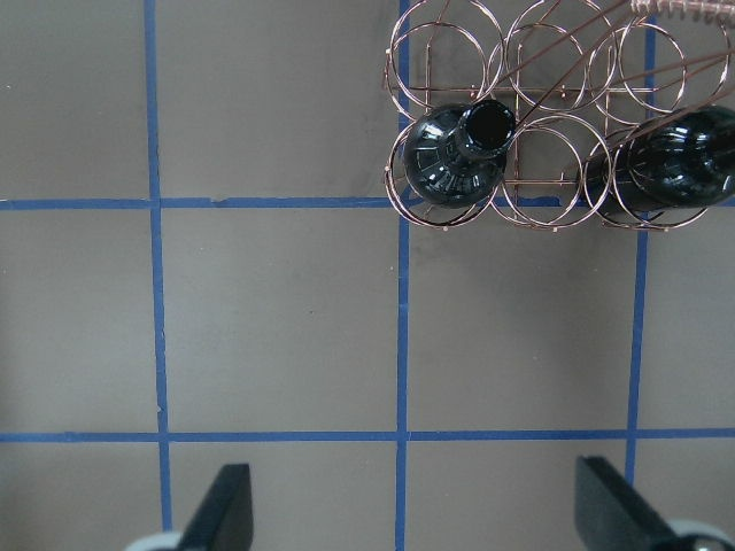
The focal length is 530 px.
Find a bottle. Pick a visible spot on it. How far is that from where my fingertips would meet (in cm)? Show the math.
Where the fingertips would meet: pixel (410, 471), depth ~ 16.0 cm
Bottle: pixel (457, 144), depth ~ 29.6 cm
Forward = object depth - fingertip depth = 29.6 - 16.0 = 13.6 cm
Right of the fingertips ~ 3.6 cm
Down from the fingertips ~ -13.1 cm
Straight-line distance = sqrt(forward**2 + right**2 + down**2) = sqrt(13.6**2 + 3.6**2 + (-13.1)**2) = 19.2 cm
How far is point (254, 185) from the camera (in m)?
0.520
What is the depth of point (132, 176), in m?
0.518
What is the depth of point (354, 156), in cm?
51.8
